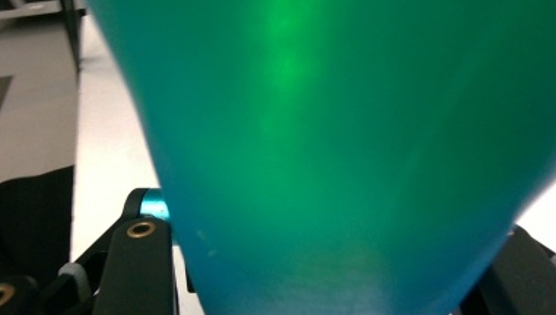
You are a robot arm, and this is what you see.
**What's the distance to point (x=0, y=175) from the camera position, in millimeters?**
Depth: 982 mm.

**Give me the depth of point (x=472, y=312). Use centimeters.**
Its depth is about 7.1 cm.

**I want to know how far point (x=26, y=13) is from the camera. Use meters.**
The depth is 1.557 m.

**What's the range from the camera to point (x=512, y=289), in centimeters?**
6.4 cm.

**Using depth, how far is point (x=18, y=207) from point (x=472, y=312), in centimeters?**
The distance is about 38.5 cm.

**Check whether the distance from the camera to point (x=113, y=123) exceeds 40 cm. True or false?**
false

